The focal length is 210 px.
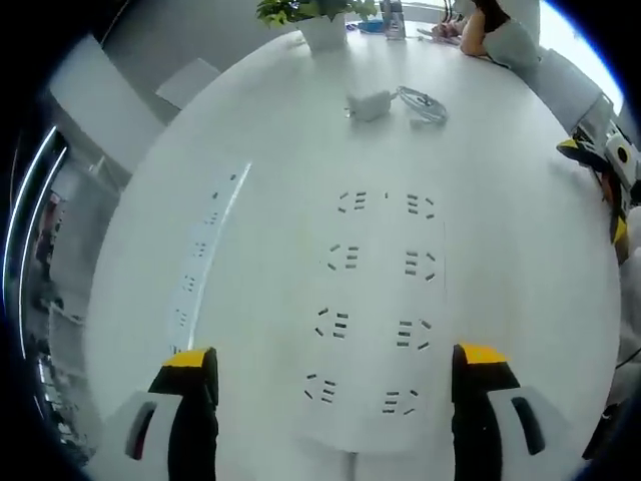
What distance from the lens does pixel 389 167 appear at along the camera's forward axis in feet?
0.646

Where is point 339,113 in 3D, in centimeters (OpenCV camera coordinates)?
(1.3, -18.2, 24.3)

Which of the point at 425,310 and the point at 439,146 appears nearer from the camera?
the point at 425,310

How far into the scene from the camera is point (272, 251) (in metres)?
0.182

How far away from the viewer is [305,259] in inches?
6.80

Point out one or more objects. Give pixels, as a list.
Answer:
- desk (521, 210)
- strip (376, 301)

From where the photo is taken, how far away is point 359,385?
11.1cm

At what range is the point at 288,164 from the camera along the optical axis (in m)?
0.217

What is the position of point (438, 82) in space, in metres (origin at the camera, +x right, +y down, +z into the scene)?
(0.195, -0.299, 0.253)

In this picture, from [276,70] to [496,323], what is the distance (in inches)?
23.23

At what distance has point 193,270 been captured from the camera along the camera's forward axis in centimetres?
19.1

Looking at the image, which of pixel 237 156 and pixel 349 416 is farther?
pixel 237 156

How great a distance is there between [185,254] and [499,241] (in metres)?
0.323

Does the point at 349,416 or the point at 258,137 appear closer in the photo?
the point at 349,416

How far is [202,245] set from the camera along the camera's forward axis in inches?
7.87

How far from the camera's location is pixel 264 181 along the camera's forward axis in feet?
0.704

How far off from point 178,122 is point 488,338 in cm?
67.0

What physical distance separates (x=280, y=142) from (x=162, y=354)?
0.291 metres
